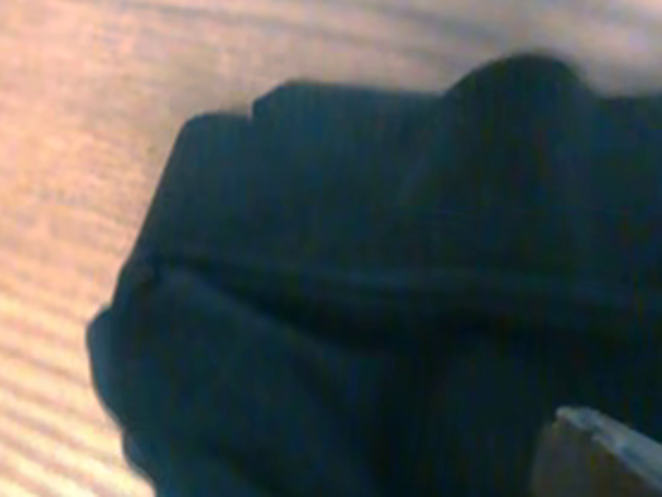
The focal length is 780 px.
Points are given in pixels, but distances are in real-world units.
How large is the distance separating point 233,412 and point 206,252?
46 mm

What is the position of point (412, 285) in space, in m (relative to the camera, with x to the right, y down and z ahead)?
(0.021, 0.010, 0.228)

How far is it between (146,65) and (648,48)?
17.2 centimetres

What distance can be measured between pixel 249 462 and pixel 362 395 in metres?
0.036

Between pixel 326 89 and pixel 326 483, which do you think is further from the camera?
pixel 326 89

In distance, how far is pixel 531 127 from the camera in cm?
24.8

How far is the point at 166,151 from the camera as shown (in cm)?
27.0

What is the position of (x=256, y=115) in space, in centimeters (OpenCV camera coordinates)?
(-2.6, -4.5, 26.2)

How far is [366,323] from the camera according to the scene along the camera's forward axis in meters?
0.226

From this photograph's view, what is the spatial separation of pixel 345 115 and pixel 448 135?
0.034m

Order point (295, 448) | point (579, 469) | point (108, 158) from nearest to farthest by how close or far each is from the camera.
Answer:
point (579, 469), point (295, 448), point (108, 158)

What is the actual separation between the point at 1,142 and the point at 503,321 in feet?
0.605

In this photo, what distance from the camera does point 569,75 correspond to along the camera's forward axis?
26.4 centimetres

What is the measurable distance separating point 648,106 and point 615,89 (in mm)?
12

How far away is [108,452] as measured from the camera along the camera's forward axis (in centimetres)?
23.8

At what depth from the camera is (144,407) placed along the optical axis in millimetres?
206

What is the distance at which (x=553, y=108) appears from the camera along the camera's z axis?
25.1cm

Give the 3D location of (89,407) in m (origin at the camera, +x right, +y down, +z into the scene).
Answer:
(-0.077, 0.051, 0.243)

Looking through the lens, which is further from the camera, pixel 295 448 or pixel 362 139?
pixel 362 139

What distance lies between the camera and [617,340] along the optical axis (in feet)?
0.747

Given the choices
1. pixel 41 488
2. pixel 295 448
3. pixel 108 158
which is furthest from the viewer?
pixel 108 158

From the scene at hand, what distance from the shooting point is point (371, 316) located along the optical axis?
226 mm
